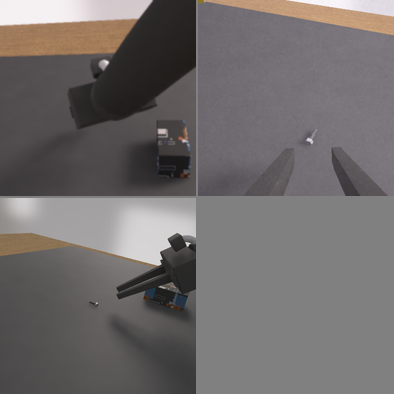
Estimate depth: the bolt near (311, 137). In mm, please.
Roughly 201 mm.

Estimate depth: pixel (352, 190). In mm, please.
Roughly 78 mm.

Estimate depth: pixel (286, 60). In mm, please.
Roughly 365 mm.

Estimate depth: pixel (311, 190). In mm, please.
Roughly 158 mm.

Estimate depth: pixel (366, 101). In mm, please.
Roughly 261 mm.

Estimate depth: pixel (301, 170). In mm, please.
Roughly 174 mm.

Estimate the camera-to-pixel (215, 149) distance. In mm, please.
Roughly 198 mm.

